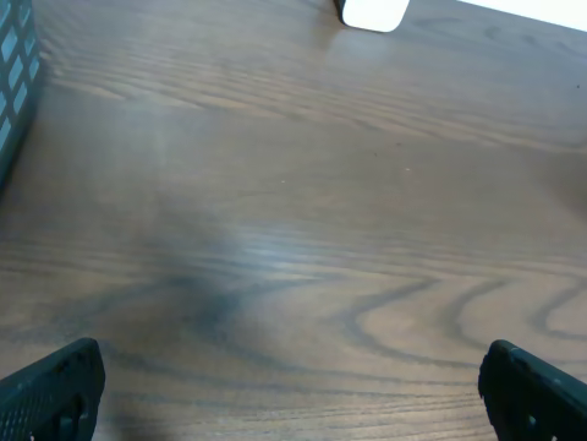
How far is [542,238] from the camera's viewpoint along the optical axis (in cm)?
42.2

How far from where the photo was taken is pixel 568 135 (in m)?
0.539

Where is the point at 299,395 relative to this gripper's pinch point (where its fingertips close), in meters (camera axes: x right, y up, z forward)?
(0.006, -0.088, 0.181)

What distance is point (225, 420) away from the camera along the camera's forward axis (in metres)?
0.255

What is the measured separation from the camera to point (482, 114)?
508 millimetres

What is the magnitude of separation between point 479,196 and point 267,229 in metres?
0.244

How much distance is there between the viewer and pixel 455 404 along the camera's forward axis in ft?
1.000

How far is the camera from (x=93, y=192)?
0.308 meters

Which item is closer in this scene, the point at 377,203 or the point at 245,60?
the point at 377,203

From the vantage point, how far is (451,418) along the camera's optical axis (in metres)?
0.299

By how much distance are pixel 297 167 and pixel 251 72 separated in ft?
0.427

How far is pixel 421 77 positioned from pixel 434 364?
14.28 inches

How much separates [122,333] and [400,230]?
0.251 metres

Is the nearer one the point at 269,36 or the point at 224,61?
the point at 224,61

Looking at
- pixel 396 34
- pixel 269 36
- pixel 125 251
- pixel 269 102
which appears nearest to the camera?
pixel 125 251

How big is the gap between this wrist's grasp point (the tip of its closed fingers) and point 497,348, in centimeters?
4.8

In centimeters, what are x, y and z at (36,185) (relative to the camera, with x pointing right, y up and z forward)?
(-19.5, 2.6, 29.7)

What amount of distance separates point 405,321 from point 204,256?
17.2 centimetres

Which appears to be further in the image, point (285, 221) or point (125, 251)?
point (285, 221)

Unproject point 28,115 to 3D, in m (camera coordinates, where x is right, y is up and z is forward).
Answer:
(-0.207, 0.082, 0.305)

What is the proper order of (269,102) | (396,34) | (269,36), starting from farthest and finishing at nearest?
(396,34) → (269,36) → (269,102)

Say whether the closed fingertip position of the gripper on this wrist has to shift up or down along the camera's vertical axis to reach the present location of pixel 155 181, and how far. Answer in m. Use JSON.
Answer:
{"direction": "up", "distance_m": 0.066}

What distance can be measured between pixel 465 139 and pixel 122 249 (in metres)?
0.395

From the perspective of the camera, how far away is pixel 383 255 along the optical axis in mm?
356

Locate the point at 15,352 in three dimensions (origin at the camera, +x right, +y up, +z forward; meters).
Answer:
(-0.171, -0.081, 0.240)

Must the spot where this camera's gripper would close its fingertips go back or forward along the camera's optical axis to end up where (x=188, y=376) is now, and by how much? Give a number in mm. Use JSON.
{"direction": "forward", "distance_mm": 167}

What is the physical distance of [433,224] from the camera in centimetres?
39.0
